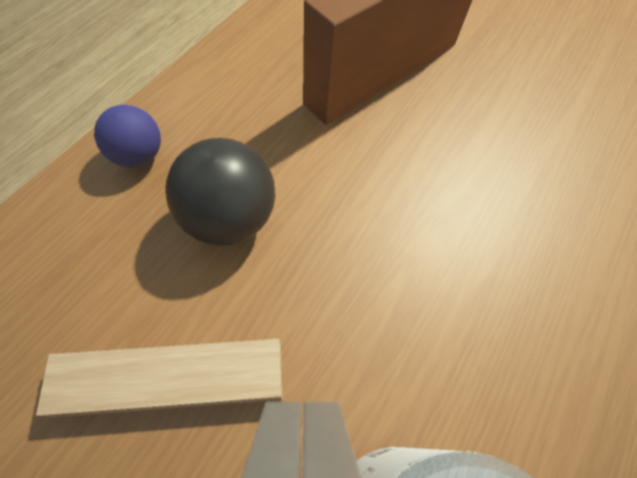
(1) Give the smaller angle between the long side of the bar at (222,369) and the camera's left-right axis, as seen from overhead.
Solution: 4 degrees.
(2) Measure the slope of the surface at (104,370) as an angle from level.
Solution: 0 degrees.
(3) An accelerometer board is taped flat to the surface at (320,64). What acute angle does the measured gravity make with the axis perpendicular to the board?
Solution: 90 degrees.
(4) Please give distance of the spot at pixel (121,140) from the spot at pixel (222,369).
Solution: 162 mm.
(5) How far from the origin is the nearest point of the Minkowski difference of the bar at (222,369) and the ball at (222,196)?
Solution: 58 mm.
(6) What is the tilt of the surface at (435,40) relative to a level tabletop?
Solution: 90 degrees.
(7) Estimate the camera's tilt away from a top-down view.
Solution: 27 degrees.
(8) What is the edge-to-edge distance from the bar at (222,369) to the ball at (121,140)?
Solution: 126 mm.
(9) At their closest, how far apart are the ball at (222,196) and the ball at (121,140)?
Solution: 35 mm.
